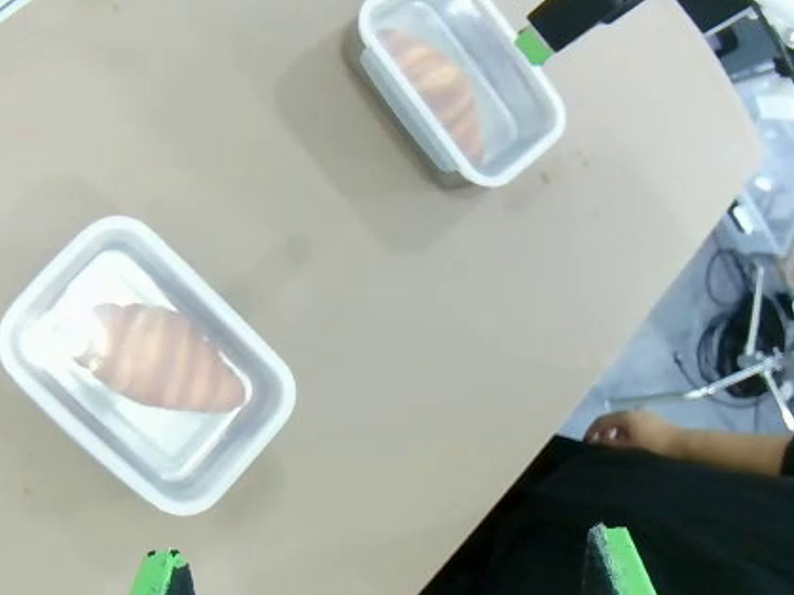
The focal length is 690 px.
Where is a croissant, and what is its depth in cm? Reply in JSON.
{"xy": [146, 353], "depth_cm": 45.0}
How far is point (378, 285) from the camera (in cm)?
56.8
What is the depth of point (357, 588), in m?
0.572
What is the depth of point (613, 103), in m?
0.672
